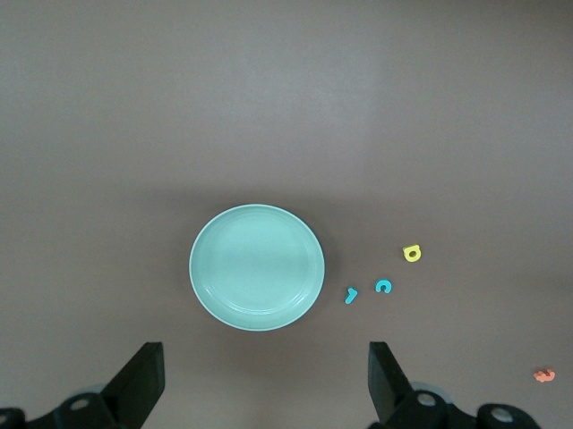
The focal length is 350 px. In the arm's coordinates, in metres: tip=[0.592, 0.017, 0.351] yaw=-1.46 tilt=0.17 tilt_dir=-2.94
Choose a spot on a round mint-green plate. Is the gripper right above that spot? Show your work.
Round mint-green plate: at (257, 258)
Going straight down, the gripper lands at: (278, 199)
Offset right in the picture ≈ -0.034 m
Offset up in the picture ≈ -0.090 m
Picture right, in the arm's axes = (cos(yaw), sin(yaw)) = (cos(-1.46), sin(-1.46)) = (0.111, -0.994)
Picture up, in the arm's axes = (-sin(yaw), cos(yaw)) = (0.994, 0.111)
Move = offset right · picture right + offset up · picture up = -0.034 · (0.111, -0.994) + (-0.090) · (0.994, 0.111) = (-0.093, 0.024) m
Target = tip + move = (0.592, 0.017) + (-0.093, 0.024) = (0.499, 0.041) m
Length of the move = √((-0.093)² + 0.024²) = 0.096 m
Lined up (within 0.02 m)? 0.096 ≥ 0.02, so no
